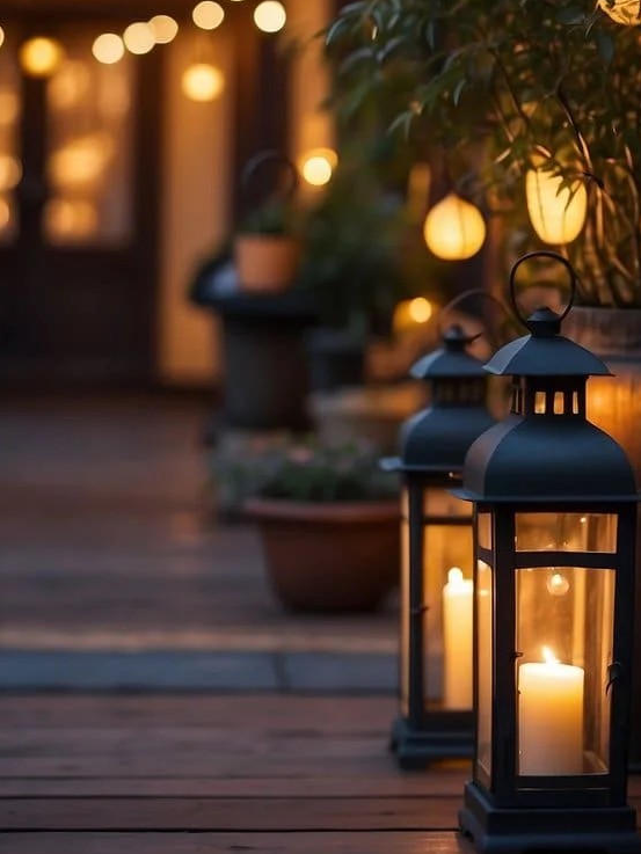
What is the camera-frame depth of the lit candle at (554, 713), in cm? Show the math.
Edge pixels: (547, 647), (547, 776)
Physical size parallel to the image plane ≈ 22.1 cm
Size in pixels = 776 − 647 = 129 px
Focal length ≈ 2050 px
Depth = focal length × physical size ÷ size in pixels = 2050 × 22.1 ÷ 129 = 351.2 cm
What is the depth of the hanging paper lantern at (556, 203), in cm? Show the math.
Edge pixels: (553, 173), (553, 246)
Physical size parallel to the image plane ≈ 15.8 cm
Size in pixels = 246 − 173 = 73 px
Depth = focal length × physical size ÷ size in pixels = 2050 × 15.8 ÷ 73 = 443.7 cm
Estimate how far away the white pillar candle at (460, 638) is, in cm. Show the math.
Edge pixels: (458, 568), (457, 710)
Physical size parallel to the image plane ≈ 29.7 cm
Size in pixels = √((458 − 457)² + (710 − 568)²) = 142 px
Depth = focal length × physical size ÷ size in pixels = 2050 × 29.7 ÷ 142 = 428.8 cm
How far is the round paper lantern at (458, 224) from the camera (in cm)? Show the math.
Edge pixels: (453, 193), (453, 262)
Physical size parallel to the image plane ≈ 18.8 cm
Size in pixels = 262 − 193 = 69 px
Depth = focal length × physical size ÷ size in pixels = 2050 × 18.8 ÷ 69 = 558.6 cm
